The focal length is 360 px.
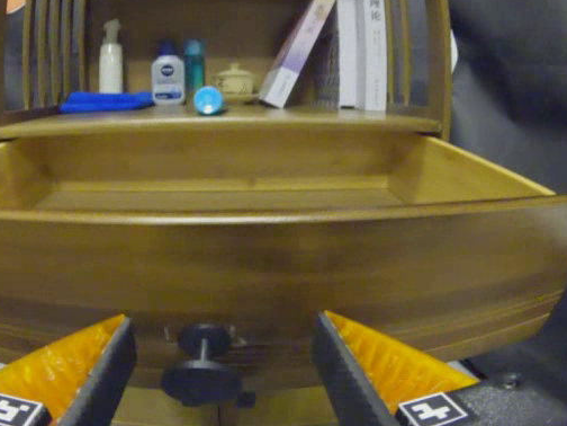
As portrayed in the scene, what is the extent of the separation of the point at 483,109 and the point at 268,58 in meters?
0.631

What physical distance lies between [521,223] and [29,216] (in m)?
0.245

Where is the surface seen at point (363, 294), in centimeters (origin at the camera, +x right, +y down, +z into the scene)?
(4.0, 4.5, 16.8)

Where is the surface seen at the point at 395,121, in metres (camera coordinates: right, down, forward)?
(0.134, -0.118, 0.398)

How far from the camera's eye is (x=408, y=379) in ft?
0.324

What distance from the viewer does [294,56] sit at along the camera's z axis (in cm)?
49.4

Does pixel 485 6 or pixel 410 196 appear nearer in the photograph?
pixel 410 196

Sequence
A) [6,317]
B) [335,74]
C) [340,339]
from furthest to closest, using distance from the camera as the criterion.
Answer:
[335,74] → [6,317] → [340,339]

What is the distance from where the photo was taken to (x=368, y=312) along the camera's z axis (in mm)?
175

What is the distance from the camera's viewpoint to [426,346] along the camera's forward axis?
0.199 metres

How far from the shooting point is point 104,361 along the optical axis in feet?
0.339

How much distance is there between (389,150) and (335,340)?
0.404 meters

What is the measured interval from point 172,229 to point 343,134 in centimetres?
36.6

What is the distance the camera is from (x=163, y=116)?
0.377 metres

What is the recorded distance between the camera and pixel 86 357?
0.341 feet

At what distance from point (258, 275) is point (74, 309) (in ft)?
0.306

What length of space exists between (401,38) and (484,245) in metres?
0.414

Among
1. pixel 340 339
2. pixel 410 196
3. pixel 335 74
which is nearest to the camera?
pixel 340 339

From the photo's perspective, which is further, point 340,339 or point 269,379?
point 269,379

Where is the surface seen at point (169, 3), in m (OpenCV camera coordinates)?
(-0.209, -0.463, 0.564)

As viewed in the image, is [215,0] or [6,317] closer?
[6,317]

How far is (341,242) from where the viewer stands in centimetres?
15.2

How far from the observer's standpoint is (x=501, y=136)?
819mm
